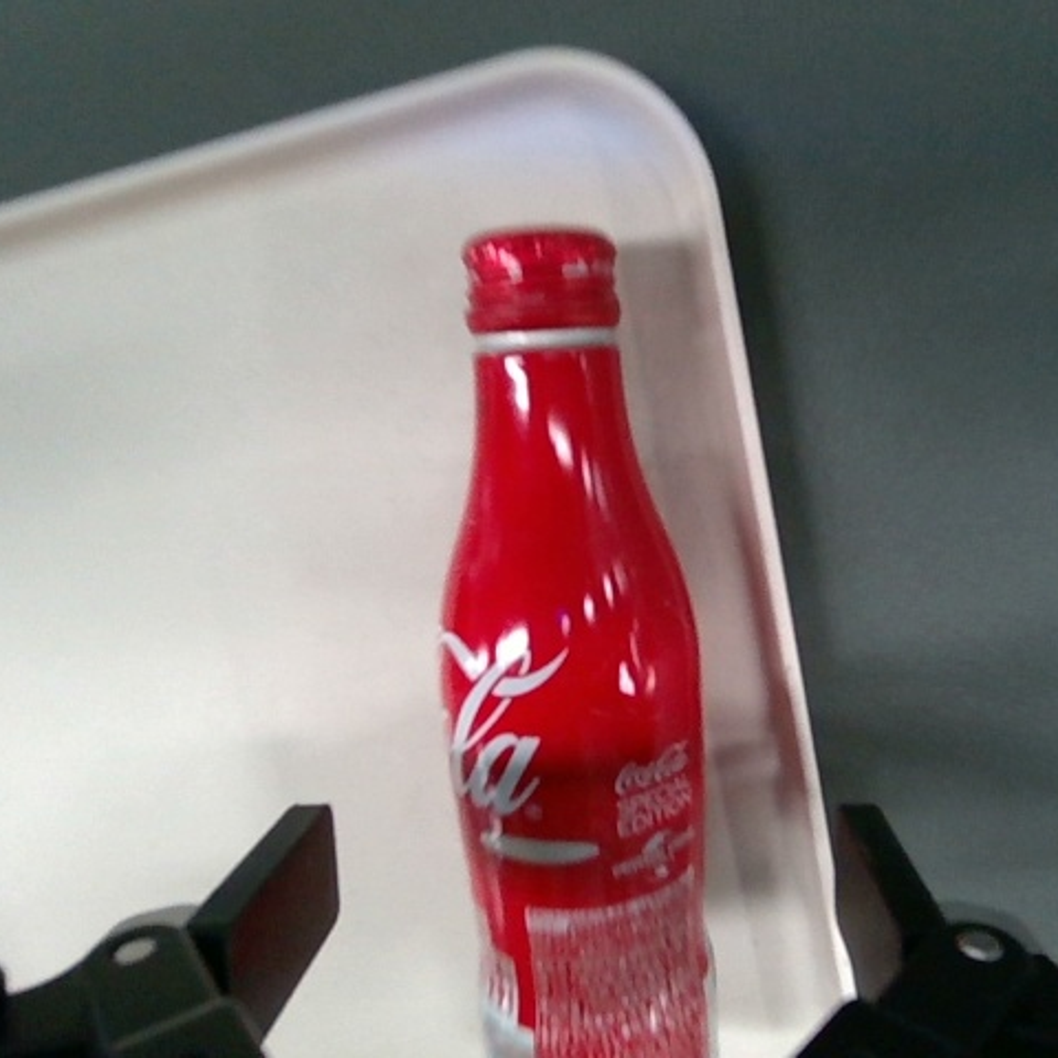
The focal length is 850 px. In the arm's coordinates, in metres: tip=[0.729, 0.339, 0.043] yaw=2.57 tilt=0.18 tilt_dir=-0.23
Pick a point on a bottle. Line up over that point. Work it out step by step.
Bottle: at (571, 706)
Where the gripper would land: (583, 806)
Offset right in the image: about -0.002 m
Offset up in the image: about 0.020 m
Image right, in the arm's axes = (cos(yaw), sin(yaw)) = (cos(2.57), sin(2.57)) = (-0.841, 0.541)
Image up, in the arm's axes = (-sin(yaw), cos(yaw)) = (-0.541, -0.841)
Move = offset right * image right + offset up * image up = -0.002 * (-0.841, 0.541) + 0.020 * (-0.541, -0.841) = (-0.009, -0.018) m
New position = tip + move = (0.729, 0.339) + (-0.009, -0.018) = (0.720, 0.321) m
Length of the move = sqrt((-0.009)^2 + (-0.018)^2) = 0.02012 m
Lined up before the move (within 0.02 m)? 0.02012 >= 0.02, so no
